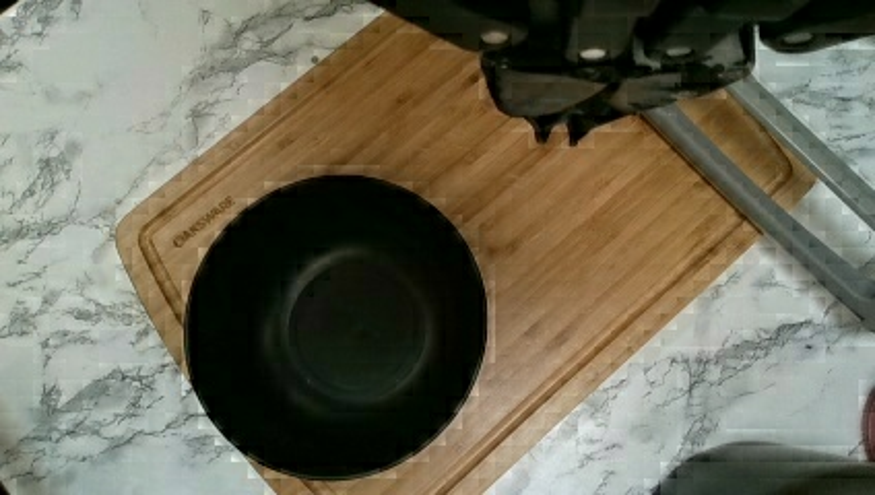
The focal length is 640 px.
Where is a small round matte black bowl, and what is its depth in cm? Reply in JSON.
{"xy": [335, 314], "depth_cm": 42.0}
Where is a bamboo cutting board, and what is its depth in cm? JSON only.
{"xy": [603, 234], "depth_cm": 42.7}
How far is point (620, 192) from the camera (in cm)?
43.1
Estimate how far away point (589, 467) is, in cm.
40.9
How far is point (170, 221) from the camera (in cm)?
44.0
